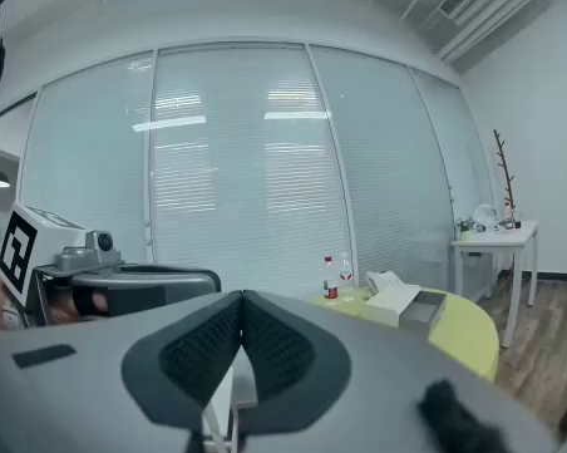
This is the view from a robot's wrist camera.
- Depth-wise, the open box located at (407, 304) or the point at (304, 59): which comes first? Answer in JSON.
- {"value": "open box located at (407, 304)"}
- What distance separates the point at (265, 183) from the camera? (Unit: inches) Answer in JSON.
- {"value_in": 38.9}
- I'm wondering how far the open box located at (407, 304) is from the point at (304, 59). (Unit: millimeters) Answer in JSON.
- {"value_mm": 1543}
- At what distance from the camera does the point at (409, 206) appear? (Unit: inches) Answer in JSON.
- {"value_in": 50.1}
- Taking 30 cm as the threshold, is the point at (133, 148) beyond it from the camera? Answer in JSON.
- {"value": true}
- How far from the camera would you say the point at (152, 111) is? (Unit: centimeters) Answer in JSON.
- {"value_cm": 79.2}
